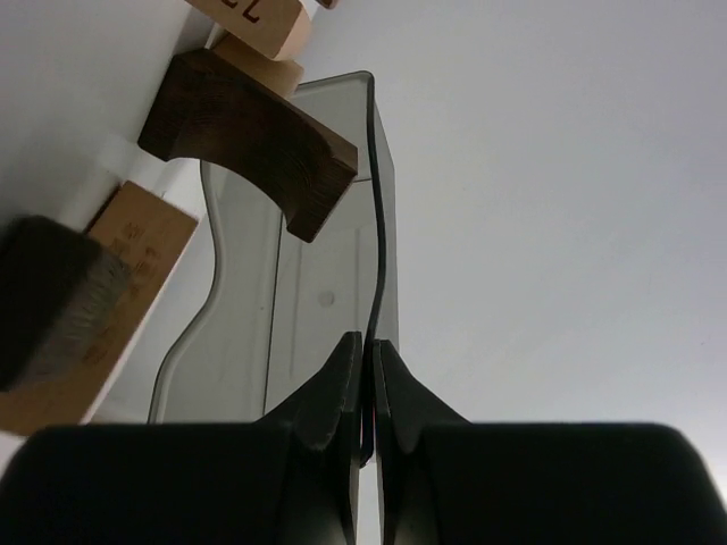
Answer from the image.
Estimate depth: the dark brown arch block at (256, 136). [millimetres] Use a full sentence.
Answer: The dark brown arch block at (256, 136) appears at a camera distance of 141 mm.
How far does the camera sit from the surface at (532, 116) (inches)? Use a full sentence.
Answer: The surface at (532, 116) sits 23.6 in from the camera.
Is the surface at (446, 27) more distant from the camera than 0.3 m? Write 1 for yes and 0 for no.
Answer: 1
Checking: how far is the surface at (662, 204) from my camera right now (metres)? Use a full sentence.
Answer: The depth of the surface at (662, 204) is 0.663 m.
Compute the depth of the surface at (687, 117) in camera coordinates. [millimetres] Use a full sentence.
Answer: Relative to the camera, the surface at (687, 117) sits at a depth of 606 mm.
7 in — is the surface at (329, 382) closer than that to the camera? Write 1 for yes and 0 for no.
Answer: 1
